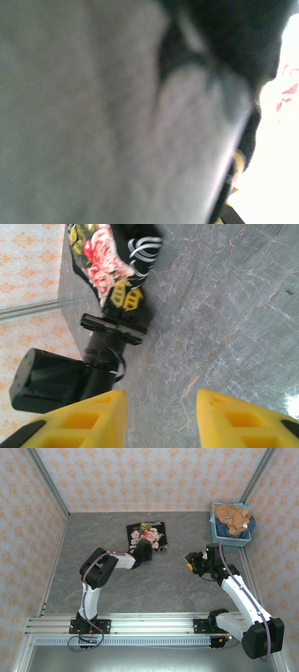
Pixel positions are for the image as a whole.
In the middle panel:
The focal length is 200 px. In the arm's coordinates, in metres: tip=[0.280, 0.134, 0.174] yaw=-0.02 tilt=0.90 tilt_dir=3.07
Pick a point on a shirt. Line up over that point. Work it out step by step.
Shirt: pixel (105, 257)
Spot straight below the gripper: (296, 317)
Gap right in the picture ≈ -0.273 m
Gap up in the picture ≈ 0.036 m
Picture right, in the arm's axes = (cos(yaw), sin(yaw)) = (cos(-0.02), sin(-0.02)) = (1.000, -0.020)
Picture up, in the arm's axes = (-sin(yaw), cos(yaw)) = (0.020, 1.000)
Move = gap right × picture right + gap up × picture up = -0.273 × (1.000, -0.020) + 0.036 × (0.020, 1.000) = (-0.272, 0.041) m
Target = tip + move = (0.280, 0.134) + (-0.272, 0.041) = (0.008, 0.175) m
Distance to move = √((-0.272)² + 0.041²) = 0.275 m
Lined up before the move (within 0.02 m)? 0.275 ≥ 0.02, so no
